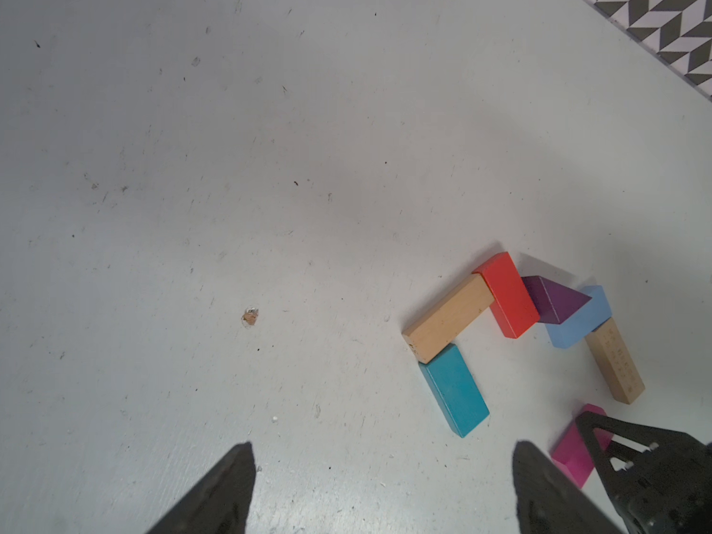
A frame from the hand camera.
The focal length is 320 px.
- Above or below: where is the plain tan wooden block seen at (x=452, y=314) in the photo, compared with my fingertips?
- In the photo, the plain tan wooden block seen at (x=452, y=314) is above the fingertips.
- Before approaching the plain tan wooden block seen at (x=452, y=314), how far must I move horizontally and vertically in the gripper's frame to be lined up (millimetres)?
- You'd move 71 mm right and 56 mm down.
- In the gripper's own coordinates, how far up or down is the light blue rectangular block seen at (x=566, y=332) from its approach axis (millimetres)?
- Go 86 mm down.
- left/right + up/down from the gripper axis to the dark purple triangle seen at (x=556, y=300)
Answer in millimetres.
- To line the gripper up with the dark purple triangle seen at (x=556, y=300) in its own frame, it should move 158 mm right and 53 mm down.
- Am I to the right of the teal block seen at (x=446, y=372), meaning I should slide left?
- No
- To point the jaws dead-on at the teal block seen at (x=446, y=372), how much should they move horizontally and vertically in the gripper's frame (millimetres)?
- The sideways and vertical offset from the gripper's axis to the teal block seen at (x=446, y=372) is 65 mm right and 88 mm down.
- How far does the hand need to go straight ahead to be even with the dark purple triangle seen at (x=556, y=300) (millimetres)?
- Roughly 153 mm ahead of the tips.
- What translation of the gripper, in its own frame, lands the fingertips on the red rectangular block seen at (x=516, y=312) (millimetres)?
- Shift 127 mm right, 63 mm down and 150 mm forward.
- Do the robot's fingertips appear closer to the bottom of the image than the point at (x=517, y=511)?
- No.
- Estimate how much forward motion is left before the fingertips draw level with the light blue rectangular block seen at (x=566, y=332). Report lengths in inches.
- Close to 6.2 in.
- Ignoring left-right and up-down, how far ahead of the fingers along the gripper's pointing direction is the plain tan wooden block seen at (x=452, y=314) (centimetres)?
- Around 13.8 cm to go.
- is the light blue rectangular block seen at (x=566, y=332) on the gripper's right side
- Yes
